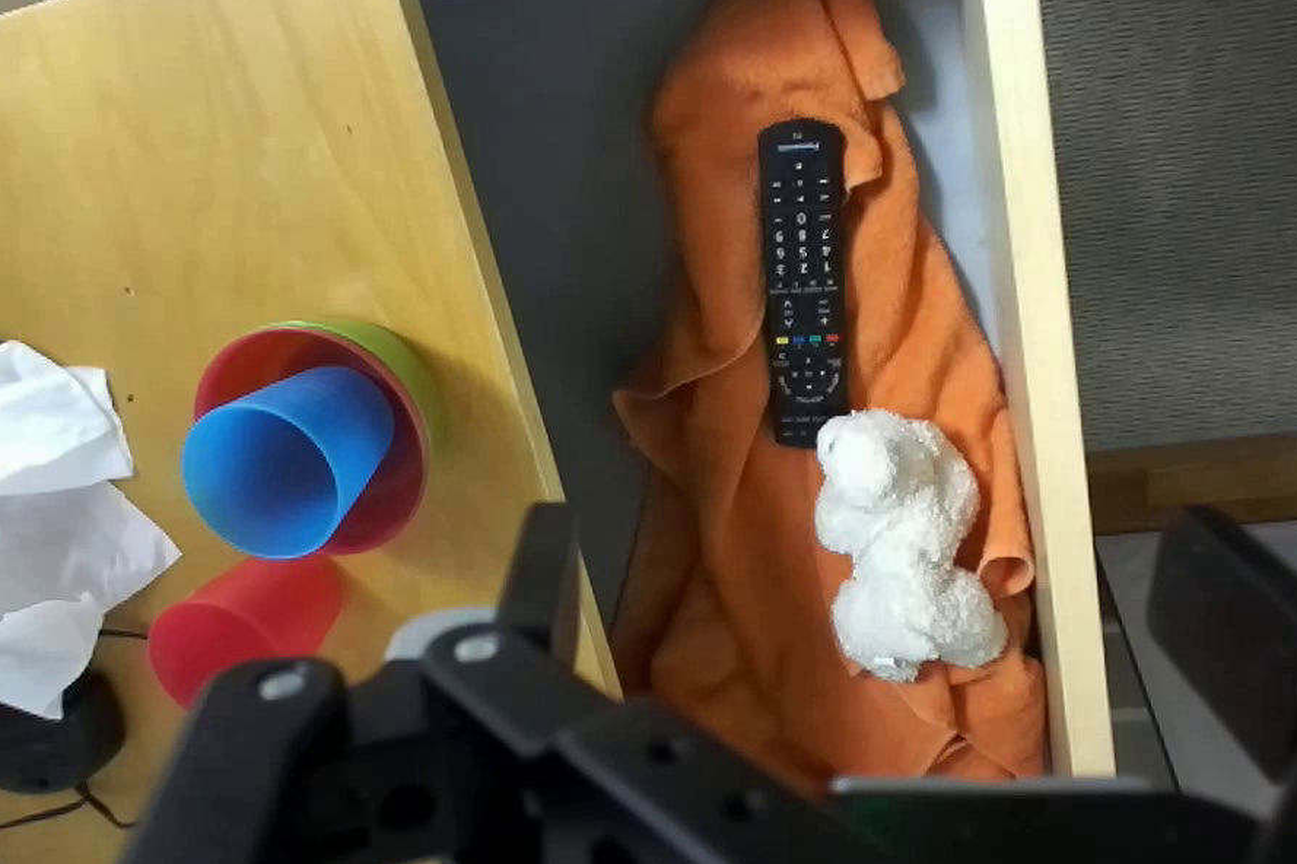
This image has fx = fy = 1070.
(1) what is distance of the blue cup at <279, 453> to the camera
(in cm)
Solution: 52.1 centimeters
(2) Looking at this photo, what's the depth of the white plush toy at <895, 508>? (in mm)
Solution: 661 millimeters
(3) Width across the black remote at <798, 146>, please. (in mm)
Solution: 50 millimeters
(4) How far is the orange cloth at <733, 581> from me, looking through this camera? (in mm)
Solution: 777 millimeters
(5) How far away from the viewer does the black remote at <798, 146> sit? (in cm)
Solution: 65.1 centimeters
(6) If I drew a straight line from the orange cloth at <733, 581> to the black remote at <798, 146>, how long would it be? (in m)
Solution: 0.311 meters
